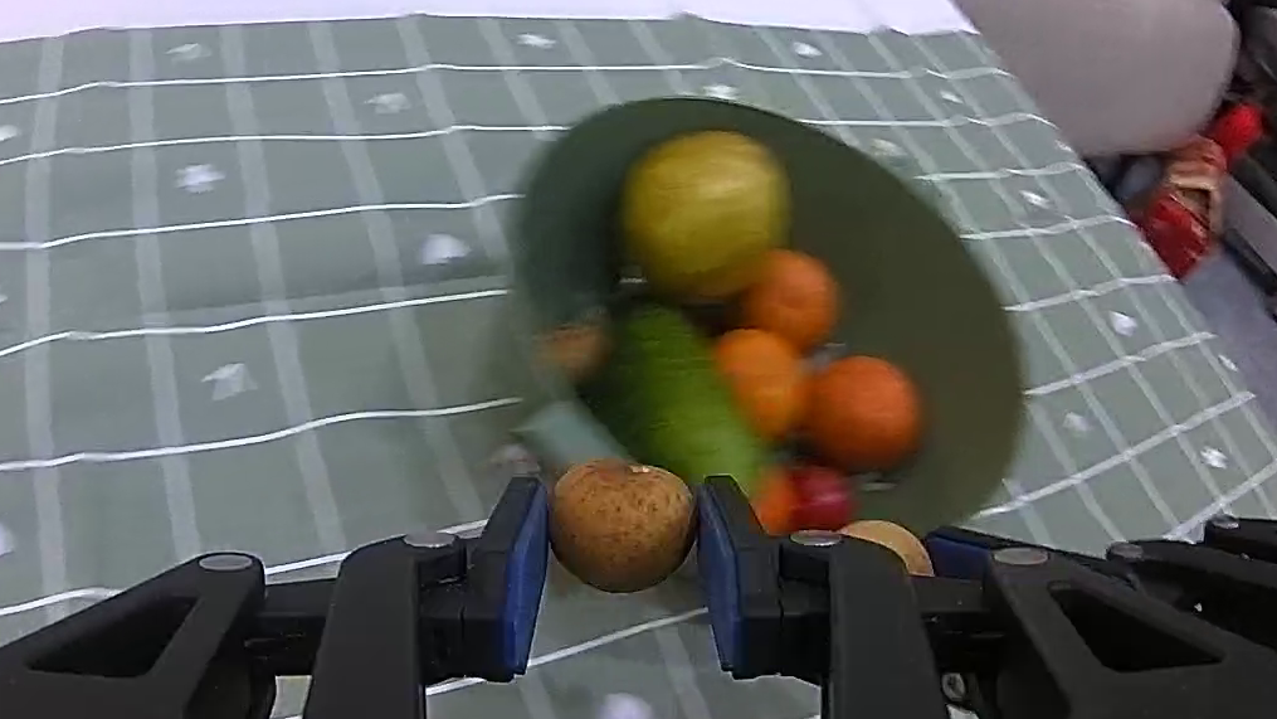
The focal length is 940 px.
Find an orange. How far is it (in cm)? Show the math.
Location: (862, 422)
Opposite edges: (862, 356), (862, 471)
Size in the image = 471 − 356 = 115 px
True size ≈ 4.4 cm
Depth = focal length × true size ÷ size in the image = 940 × 4.4 ÷ 115 = 36.0 cm
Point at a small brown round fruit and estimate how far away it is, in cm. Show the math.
Location: (617, 513)
Opposite edges: (615, 592), (626, 461)
Size in the image = √((626 − 615)² + (592 − 461)²) = 131 px
True size ≈ 2.1 cm
Depth = focal length × true size ÷ size in the image = 940 × 2.1 ÷ 131 = 15.1 cm
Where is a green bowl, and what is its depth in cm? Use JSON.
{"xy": [925, 307], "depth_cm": 37.4}
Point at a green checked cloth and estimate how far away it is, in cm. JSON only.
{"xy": [50, 257], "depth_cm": 31.7}
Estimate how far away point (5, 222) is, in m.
0.32
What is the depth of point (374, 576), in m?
0.10
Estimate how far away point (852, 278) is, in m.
0.40
